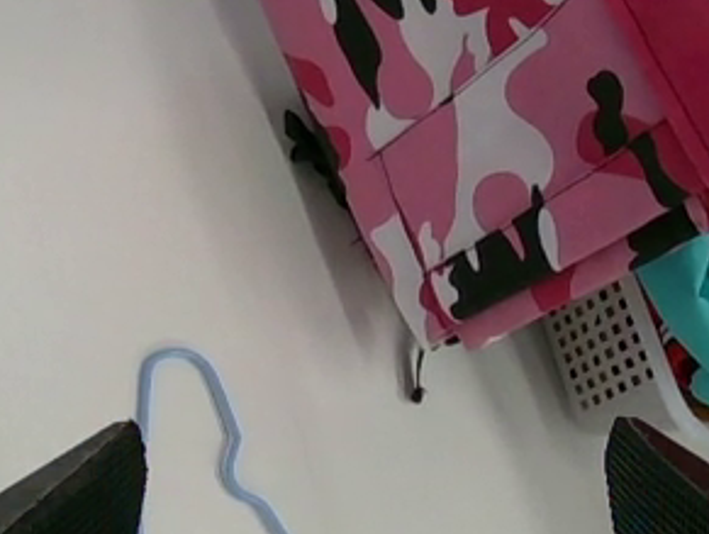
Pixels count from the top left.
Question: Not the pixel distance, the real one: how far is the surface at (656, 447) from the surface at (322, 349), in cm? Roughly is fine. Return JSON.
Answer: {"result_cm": 40}

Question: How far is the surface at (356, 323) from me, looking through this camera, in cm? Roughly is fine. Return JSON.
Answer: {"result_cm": 54}

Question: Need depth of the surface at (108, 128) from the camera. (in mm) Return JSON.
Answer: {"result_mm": 509}

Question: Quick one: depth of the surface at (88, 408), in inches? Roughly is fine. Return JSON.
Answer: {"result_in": 17}

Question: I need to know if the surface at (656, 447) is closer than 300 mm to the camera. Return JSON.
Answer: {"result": true}

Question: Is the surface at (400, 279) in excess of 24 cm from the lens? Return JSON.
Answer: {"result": true}

